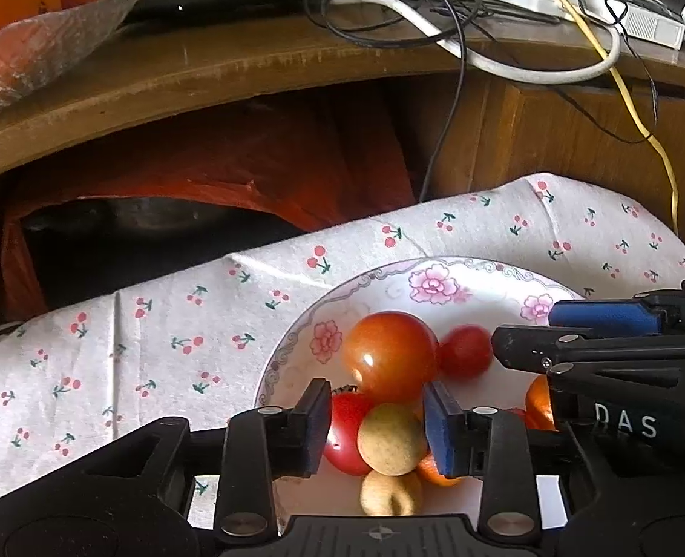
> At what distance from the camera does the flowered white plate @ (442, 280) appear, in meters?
0.236 m
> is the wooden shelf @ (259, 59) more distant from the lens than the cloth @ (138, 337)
nope
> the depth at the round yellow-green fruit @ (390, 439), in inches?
6.0 in
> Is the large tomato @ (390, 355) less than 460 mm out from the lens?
yep
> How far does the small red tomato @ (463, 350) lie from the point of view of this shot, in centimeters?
20.6 cm
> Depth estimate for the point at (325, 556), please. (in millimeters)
52 mm
